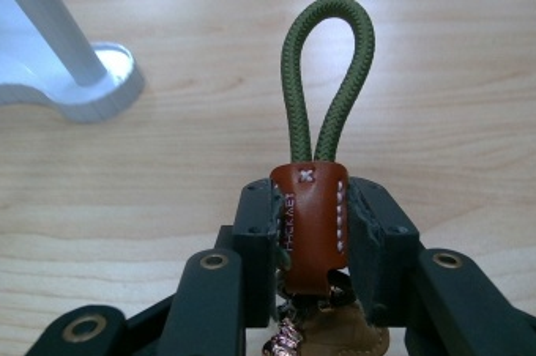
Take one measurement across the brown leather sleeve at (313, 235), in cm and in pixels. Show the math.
Physical size ≈ 3.6 cm
Edge pixels: (308, 163), (318, 295)
Size in pixels = √((318 − 308)² + (295 − 163)²) = 132 px
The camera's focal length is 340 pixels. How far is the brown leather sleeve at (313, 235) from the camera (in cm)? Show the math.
Depth = focal length × physical size ÷ size in pixels = 340 × 3.6 ÷ 132 = 9.3 cm
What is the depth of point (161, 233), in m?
0.169
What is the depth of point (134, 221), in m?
0.174
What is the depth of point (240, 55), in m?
0.239
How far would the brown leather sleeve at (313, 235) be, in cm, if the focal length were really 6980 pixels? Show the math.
Depth = focal length × physical size ÷ size in pixels = 6980 × 3.6 ÷ 132 = 190.4 cm
